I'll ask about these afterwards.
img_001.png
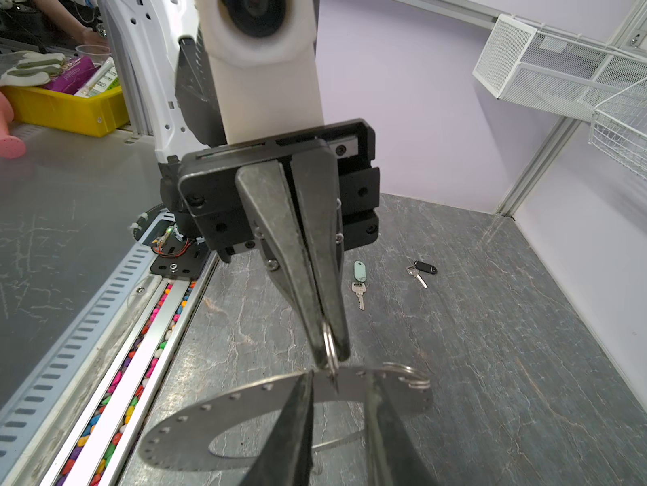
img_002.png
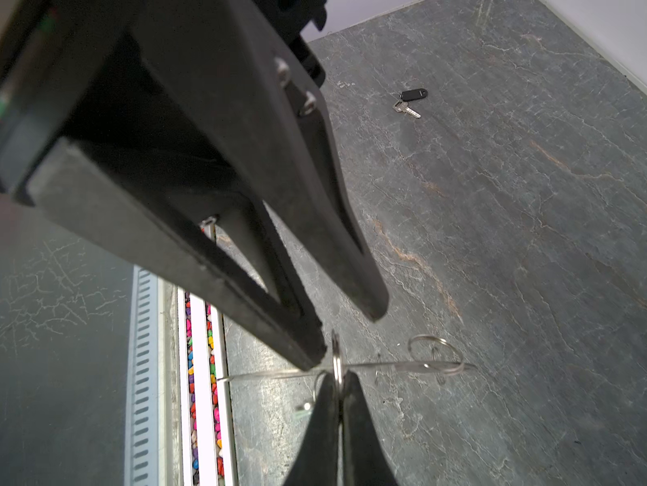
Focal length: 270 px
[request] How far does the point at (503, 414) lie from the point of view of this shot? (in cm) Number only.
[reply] 28.7
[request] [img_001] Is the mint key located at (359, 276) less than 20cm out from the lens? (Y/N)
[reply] N
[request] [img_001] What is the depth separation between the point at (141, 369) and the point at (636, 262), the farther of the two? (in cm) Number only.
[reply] 11.9
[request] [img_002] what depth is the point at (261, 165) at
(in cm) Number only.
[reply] 6.1
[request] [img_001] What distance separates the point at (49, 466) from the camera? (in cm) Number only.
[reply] 28.2
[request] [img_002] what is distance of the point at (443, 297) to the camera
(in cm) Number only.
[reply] 34.1
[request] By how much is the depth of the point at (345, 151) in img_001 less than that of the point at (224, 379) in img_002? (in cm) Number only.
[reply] 21.2
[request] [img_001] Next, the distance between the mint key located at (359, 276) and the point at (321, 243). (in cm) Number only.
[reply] 39.9
